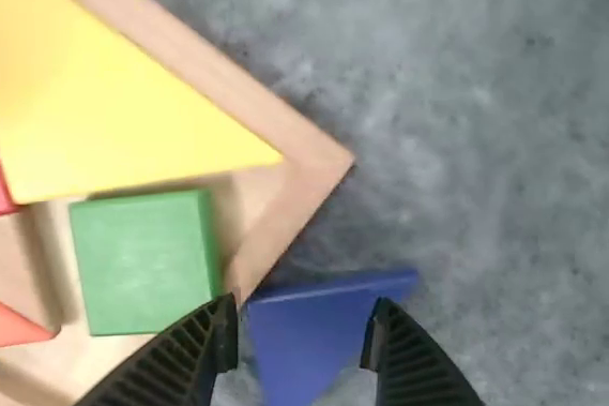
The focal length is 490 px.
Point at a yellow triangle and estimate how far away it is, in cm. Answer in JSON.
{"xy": [95, 95], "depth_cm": 11.7}
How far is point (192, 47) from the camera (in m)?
0.11
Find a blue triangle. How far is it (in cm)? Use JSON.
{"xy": [311, 327], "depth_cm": 14.1}
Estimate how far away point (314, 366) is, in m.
0.14
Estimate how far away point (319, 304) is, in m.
0.14
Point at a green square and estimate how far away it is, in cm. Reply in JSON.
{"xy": [142, 260], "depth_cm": 12.8}
